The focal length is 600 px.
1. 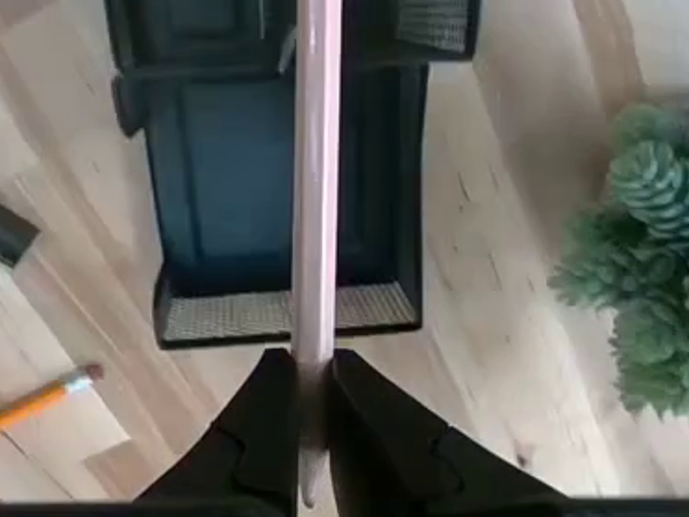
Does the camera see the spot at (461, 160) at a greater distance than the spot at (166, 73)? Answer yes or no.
Yes.

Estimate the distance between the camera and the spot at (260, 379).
90 millimeters.

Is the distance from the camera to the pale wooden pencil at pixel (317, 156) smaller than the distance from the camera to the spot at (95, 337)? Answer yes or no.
Yes.

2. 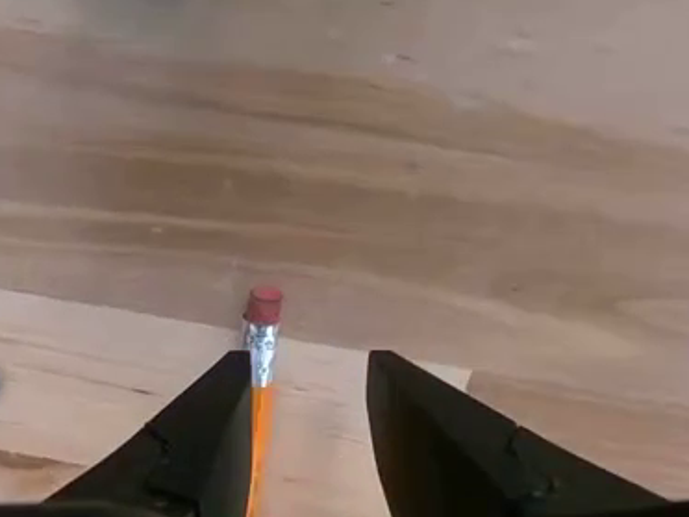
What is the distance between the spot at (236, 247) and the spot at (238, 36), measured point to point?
39 millimeters.

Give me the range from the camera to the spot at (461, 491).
70 millimeters.

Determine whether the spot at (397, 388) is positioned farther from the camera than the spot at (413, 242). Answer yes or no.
No.

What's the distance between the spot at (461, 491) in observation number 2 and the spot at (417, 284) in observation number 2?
56 millimeters.

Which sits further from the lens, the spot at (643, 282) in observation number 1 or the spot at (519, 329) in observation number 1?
The spot at (519, 329) in observation number 1.

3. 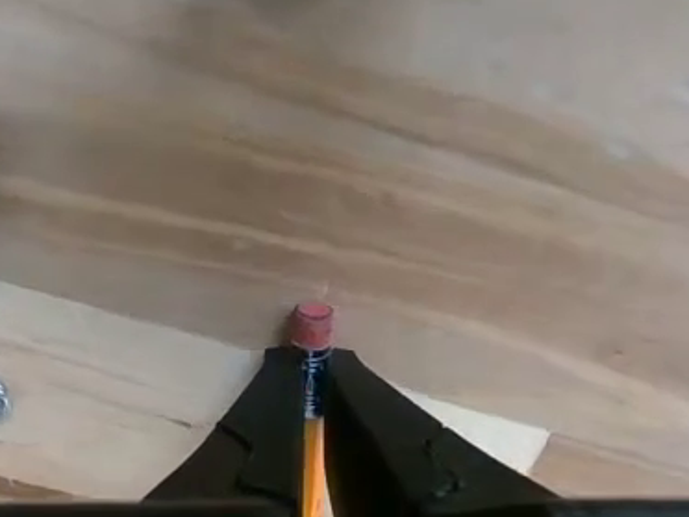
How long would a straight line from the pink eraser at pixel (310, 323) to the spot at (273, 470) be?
43 millimeters.

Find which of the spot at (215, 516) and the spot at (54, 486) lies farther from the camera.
The spot at (54, 486).

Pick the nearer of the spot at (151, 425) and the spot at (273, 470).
The spot at (273, 470).

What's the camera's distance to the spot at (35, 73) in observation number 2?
104 millimeters.

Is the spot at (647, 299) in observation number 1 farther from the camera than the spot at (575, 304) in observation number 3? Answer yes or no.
Yes.

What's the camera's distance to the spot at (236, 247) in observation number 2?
117 millimeters.

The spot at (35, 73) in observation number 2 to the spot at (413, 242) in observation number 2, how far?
77 millimeters.

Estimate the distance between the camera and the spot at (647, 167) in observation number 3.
104 millimeters.

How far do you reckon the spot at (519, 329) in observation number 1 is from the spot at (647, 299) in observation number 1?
119 millimeters.

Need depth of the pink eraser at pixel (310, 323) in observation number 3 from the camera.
104 millimeters.

